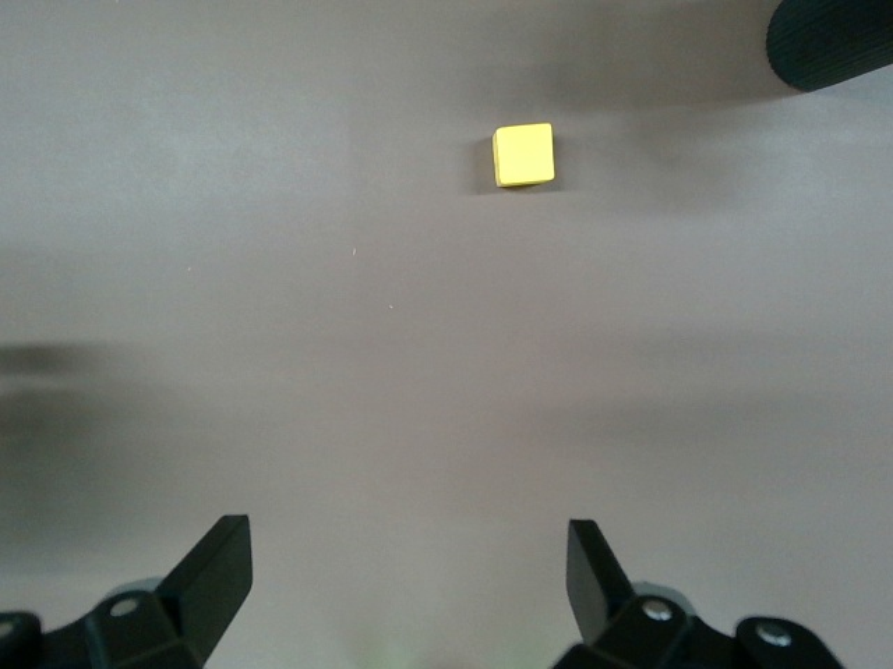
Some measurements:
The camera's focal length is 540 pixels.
- sideways and vertical correction to aim the gripper at the yellow block? I need it in m.
- 0.079 metres right / 0.191 metres up
- how much further forward from fingertips to the yellow block
I need it in m.
- Approx. 0.340 metres
